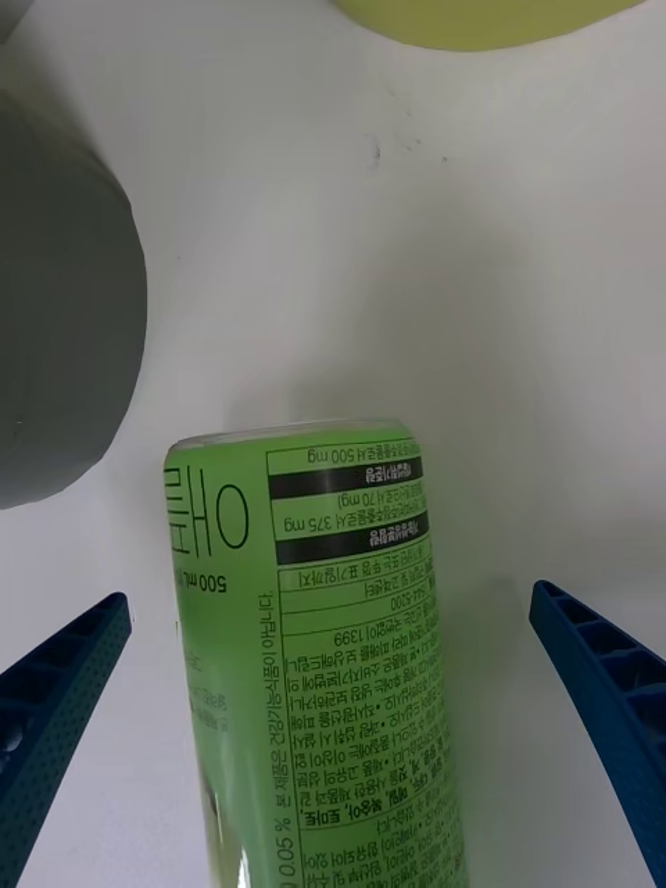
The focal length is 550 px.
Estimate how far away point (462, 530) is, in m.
0.154
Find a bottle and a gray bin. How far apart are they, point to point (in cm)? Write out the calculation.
Bottle: at (325, 654), depth ≈ 10.7 cm
Gray bin: at (61, 335), depth ≈ 16.7 cm
Gap in the image plane ≈ 11.1 cm
Depth gap = 16.7 − 10.7 = 6.0 cm
Distance = √(gap in the image plane² + depth gap²) = √(11.1² + 6.0²) = 12.6 cm
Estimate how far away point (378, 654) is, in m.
0.110
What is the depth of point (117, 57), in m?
0.201
